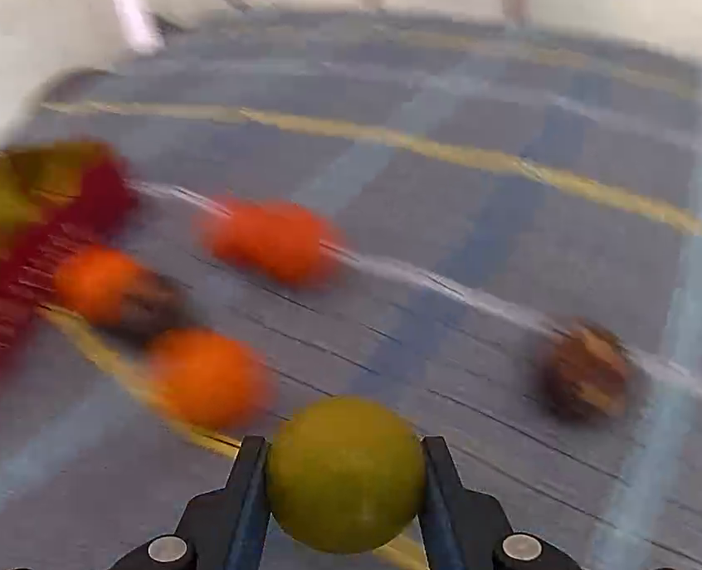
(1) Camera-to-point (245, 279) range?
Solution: ~0.249 m
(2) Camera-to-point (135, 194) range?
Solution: ~0.309 m
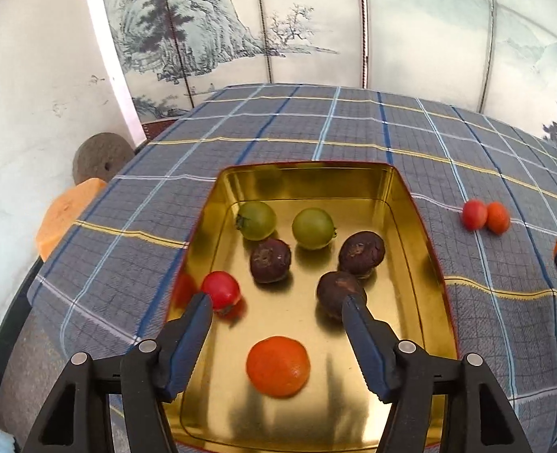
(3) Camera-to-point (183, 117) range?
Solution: ~0.509 m
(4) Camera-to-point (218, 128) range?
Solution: ~0.430 m
